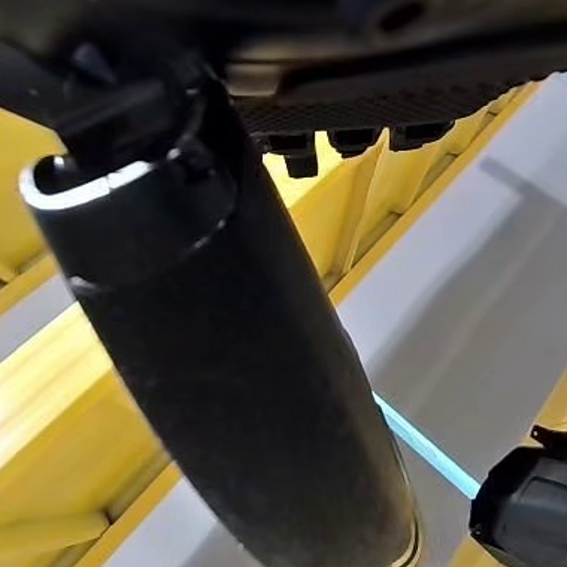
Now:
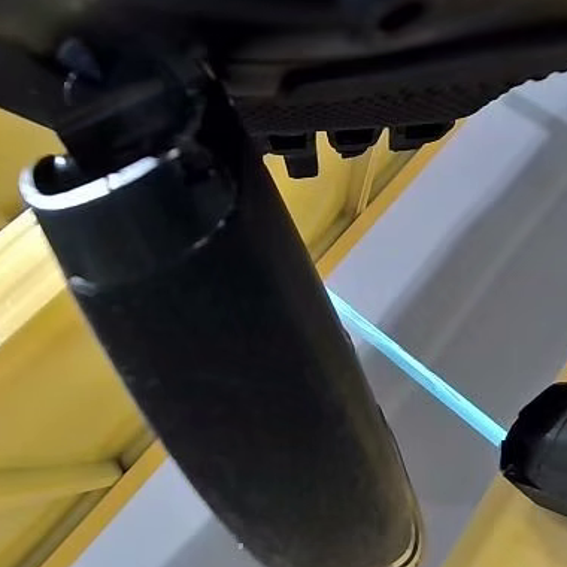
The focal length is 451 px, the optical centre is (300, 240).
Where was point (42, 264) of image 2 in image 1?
[81, 349]
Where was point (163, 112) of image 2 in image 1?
on the gripper
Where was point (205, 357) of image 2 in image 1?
on the gripper
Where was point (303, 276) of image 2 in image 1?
on the gripper
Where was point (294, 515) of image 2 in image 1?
on the gripper
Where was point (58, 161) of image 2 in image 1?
on the gripper
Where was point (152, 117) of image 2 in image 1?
on the gripper
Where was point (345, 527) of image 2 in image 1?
on the gripper
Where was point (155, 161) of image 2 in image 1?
on the gripper
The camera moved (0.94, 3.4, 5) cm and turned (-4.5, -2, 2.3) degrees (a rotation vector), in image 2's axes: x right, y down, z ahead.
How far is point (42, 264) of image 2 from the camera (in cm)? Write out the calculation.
Same point in image 1: (81, 349)
Lens distortion: small
With the camera's turn undone = (81, 349) rotated by (4.5, 2, -2.3) degrees = (107, 319)
Disparity in x = 107 − 42 = 65 px
Pixels from centre = 107 − 300 = -193 px
Depth = (focal length × move right − pixels from centre × move ahead) / disparity = (451 × 0.94 − (-193) × 5) / 65 = (423.94 − (-965)) / 65 = 1388.94 / 65 = 21.4 cm
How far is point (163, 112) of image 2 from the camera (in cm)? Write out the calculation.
Same point in image 1: it moves with the camera, so can't triangulate
Estimated depth ≈ 5.8 cm
